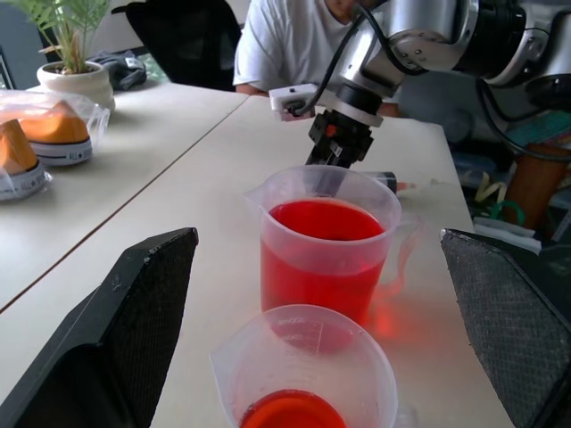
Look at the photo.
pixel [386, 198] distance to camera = 22.6 cm.
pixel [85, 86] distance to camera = 49.6 cm.
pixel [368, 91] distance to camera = 33.1 cm.
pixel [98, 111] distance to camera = 44.4 cm.
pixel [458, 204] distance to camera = 42.2 cm.
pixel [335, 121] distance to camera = 34.1 cm.
